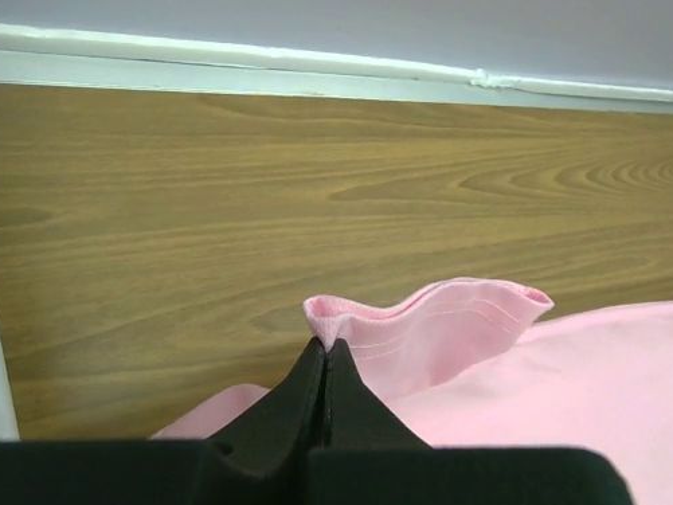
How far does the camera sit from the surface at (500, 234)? 35.9cm
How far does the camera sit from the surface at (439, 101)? 38.8cm
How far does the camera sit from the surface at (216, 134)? 30.6cm
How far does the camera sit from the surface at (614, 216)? 41.0cm
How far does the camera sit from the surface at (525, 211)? 37.5cm
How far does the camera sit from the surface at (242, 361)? 26.3cm
